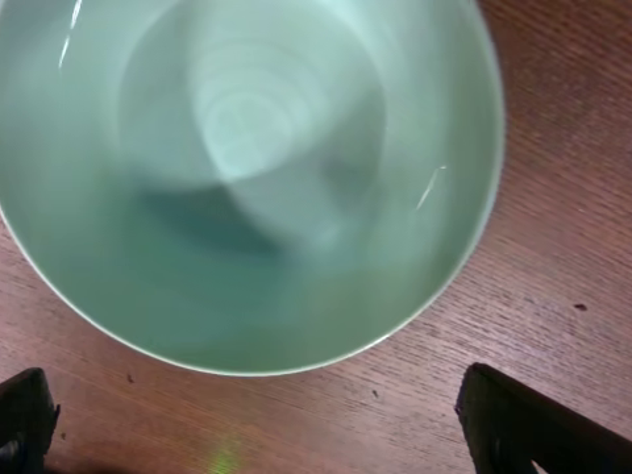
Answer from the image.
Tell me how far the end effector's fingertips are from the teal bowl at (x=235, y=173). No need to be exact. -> 8 centimetres
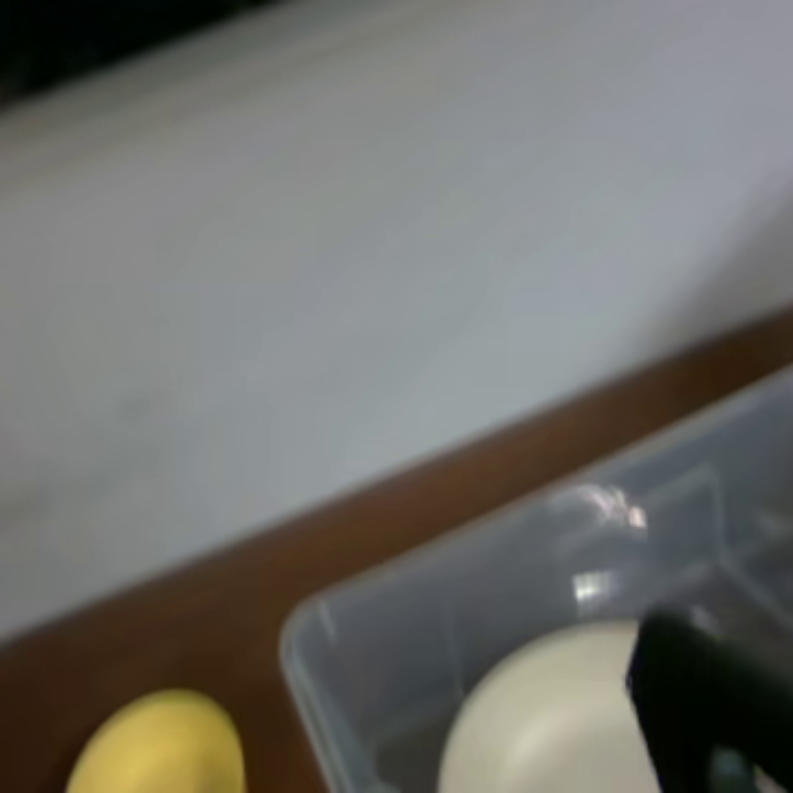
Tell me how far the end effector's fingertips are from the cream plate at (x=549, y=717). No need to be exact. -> 38 centimetres
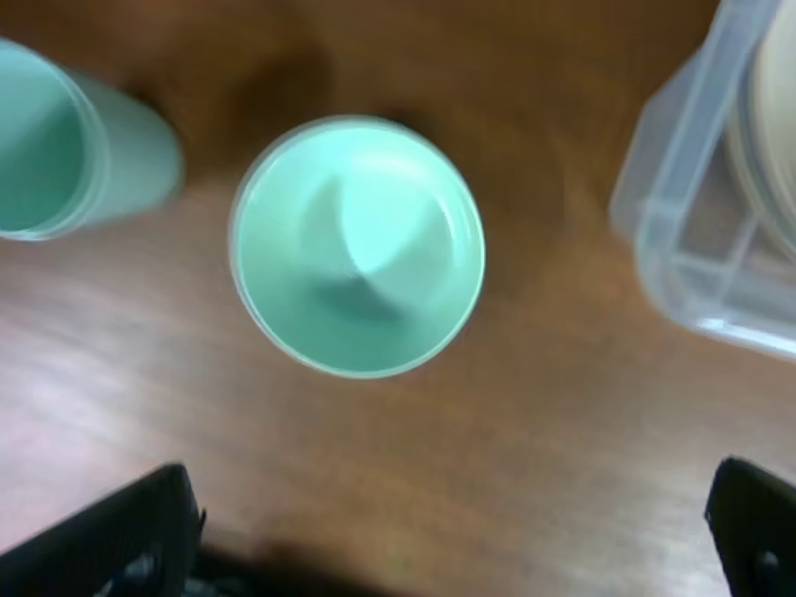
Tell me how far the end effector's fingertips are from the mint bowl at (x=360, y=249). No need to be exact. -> 21 centimetres
